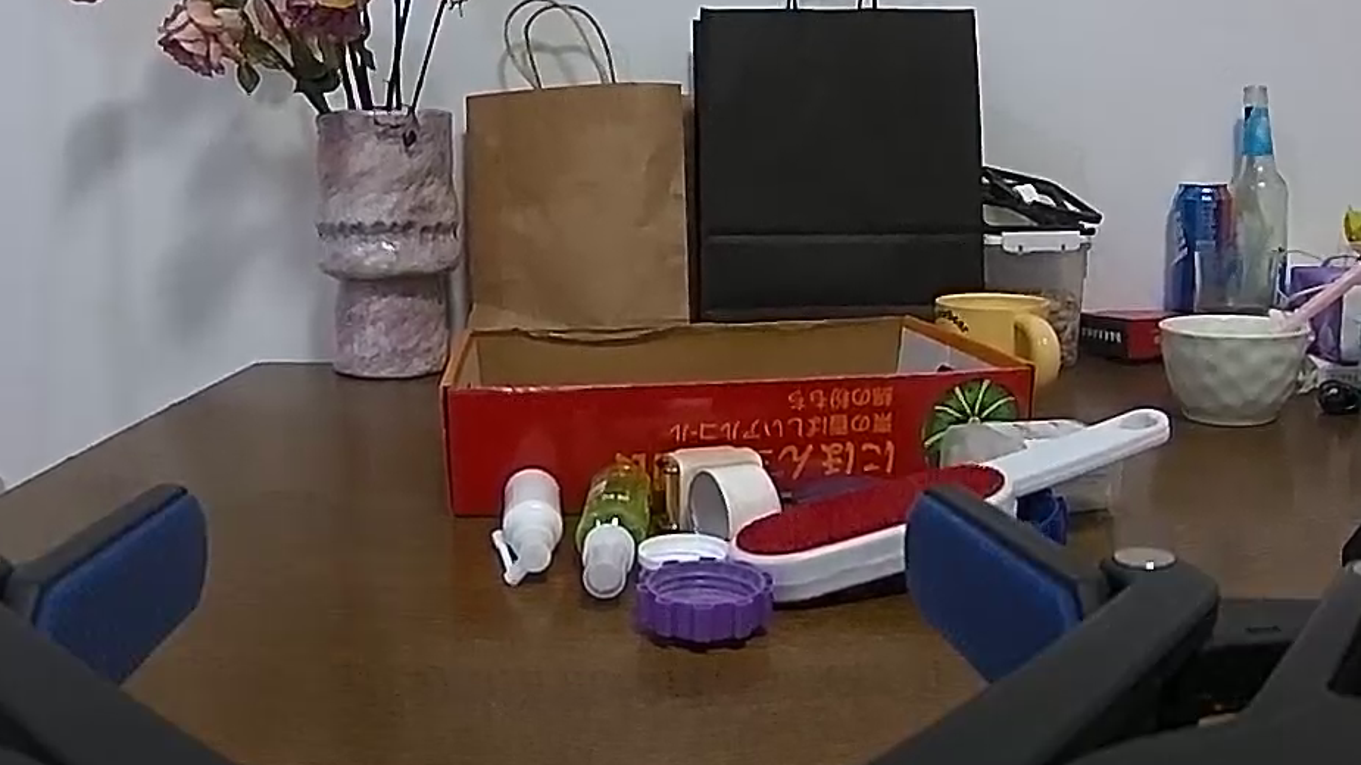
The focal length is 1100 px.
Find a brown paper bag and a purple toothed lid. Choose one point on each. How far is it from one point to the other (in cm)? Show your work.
Brown paper bag: at (577, 175), depth: about 98.4 cm
Purple toothed lid: at (683, 600), depth: about 38.9 cm
Difference across the image: about 18.5 cm
Depth difference = 98.4 - 38.9 = 59.5 cm
Total distance = sqrt(difference across the image^2 + depth difference^2) = sqrt(18.5^2 + 59.5^2) = 62.3 cm
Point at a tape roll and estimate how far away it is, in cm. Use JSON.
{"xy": [724, 493], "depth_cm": 47.2}
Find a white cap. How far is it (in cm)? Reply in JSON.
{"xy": [609, 546], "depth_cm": 44.9}
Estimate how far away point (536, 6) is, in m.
1.04
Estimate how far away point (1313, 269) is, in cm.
80.8
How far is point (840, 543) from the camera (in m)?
0.42
